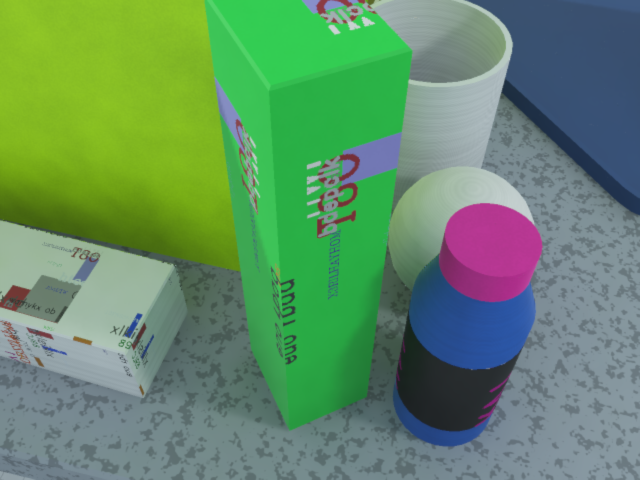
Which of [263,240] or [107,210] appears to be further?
[107,210]

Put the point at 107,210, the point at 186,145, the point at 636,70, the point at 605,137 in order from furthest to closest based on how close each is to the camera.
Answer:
1. the point at 636,70
2. the point at 605,137
3. the point at 107,210
4. the point at 186,145

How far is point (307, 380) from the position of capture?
0.257 m

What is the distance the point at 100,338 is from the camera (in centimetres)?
26.8

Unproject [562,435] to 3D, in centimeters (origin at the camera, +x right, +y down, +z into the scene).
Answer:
(10.2, 8.2, 28.4)

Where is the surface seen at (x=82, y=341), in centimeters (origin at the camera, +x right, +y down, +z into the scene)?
(-9.4, 4.0, 26.8)

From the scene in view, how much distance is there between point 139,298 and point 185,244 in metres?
0.056

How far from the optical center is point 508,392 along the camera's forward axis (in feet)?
0.972

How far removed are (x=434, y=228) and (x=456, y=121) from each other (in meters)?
0.064

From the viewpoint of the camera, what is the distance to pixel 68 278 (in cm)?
28.7

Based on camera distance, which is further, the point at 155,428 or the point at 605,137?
the point at 605,137

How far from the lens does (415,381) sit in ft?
0.837

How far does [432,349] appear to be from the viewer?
0.762 ft

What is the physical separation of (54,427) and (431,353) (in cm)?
16.3

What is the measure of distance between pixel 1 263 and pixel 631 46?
0.411m

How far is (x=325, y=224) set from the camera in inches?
7.56

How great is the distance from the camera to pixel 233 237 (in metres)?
0.316
